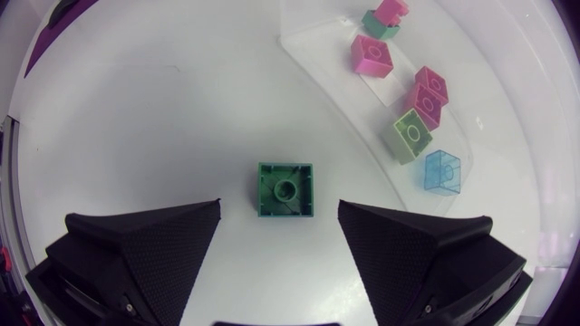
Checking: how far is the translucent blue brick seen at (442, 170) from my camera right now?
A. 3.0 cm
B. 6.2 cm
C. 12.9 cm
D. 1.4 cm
C
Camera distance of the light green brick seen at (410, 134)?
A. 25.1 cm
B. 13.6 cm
B
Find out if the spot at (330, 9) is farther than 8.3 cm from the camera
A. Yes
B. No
A
